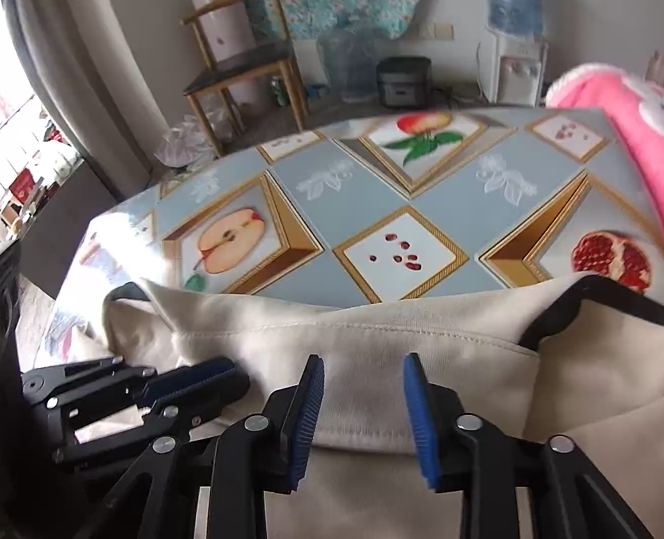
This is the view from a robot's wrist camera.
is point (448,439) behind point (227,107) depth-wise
No.
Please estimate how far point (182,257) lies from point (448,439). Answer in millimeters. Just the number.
264
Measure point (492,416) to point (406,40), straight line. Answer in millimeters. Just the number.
1664
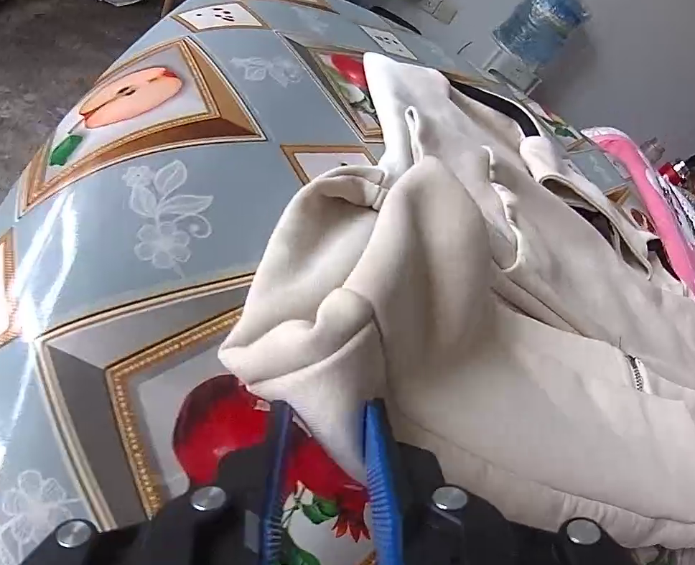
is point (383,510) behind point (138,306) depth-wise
No.
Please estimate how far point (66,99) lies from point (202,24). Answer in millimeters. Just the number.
737
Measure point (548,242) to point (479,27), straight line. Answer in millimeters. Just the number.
1878
